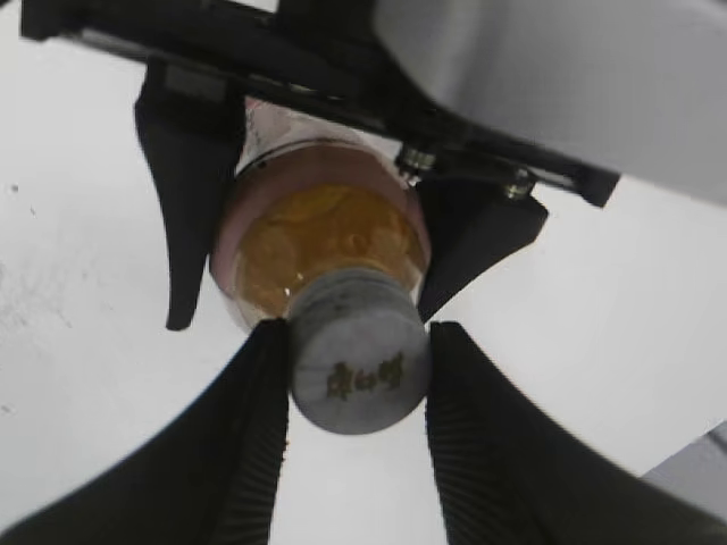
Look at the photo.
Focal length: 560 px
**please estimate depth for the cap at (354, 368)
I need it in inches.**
3.8 inches.

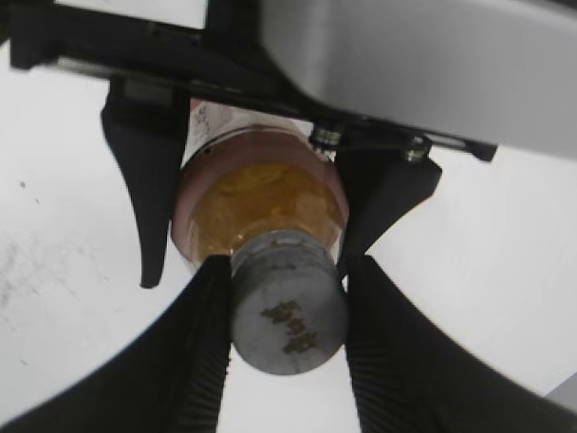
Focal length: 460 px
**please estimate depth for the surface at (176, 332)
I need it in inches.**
3.3 inches.

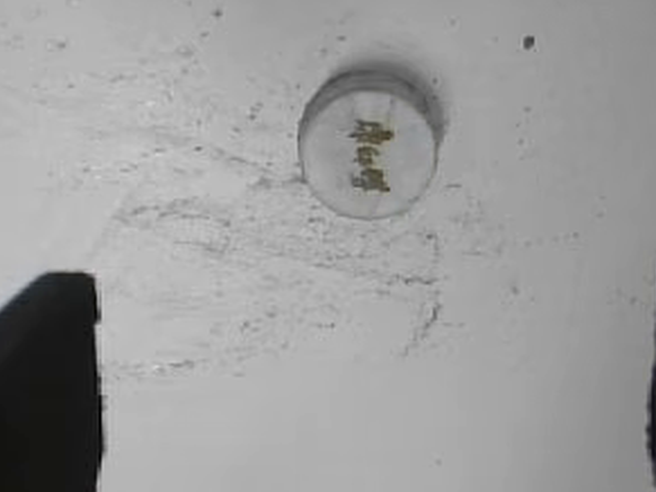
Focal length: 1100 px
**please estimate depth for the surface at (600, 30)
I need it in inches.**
8.7 inches.

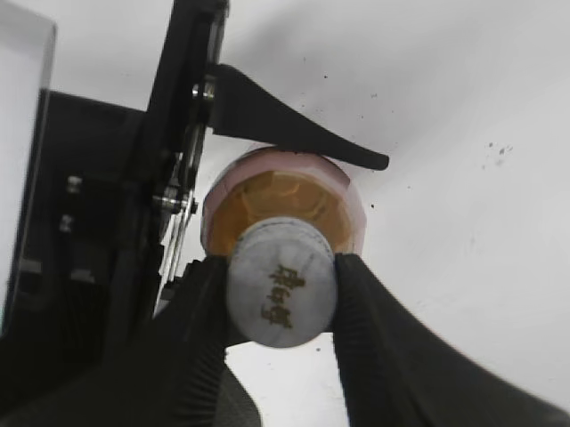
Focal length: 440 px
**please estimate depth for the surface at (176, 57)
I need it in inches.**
5.2 inches.

